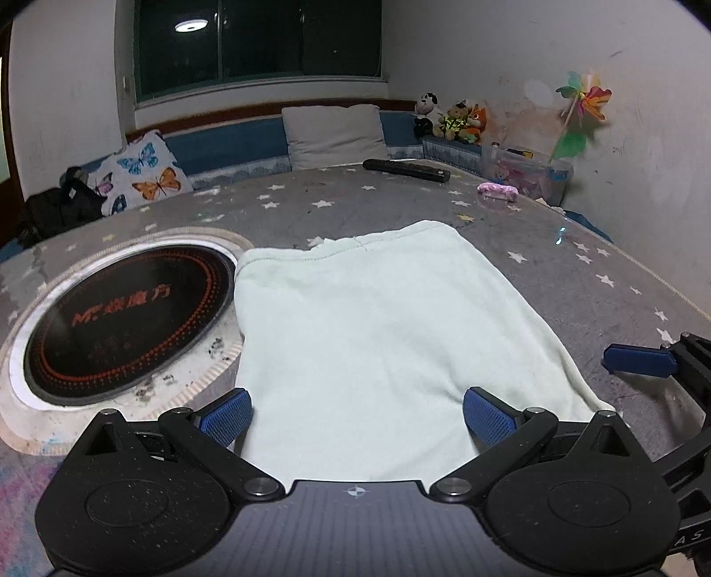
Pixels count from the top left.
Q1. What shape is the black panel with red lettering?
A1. The black panel is round.

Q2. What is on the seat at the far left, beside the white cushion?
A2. A black bag

Q3. Tell me the distance between the camera and the butterfly-print pillow @ 141,173. A rough figure will do.
A3. I'd estimate 1229 mm.

Q4. Are the camera and the pale mint garment @ 373,328 less than 300 mm apart? Reply YES or NO.
A4. YES

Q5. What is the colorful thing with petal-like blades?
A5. It is a toy pinwheel.

Q6. What distance separates the surface at 343,246 from the camera? A rough figure will do.
A6. 247 mm.

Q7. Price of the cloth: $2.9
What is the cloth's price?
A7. $2.9

Q8. How far away from the viewer does the black cooktop @ 129,319 sit? A rough figure will do.
A8. It's 232 mm away.

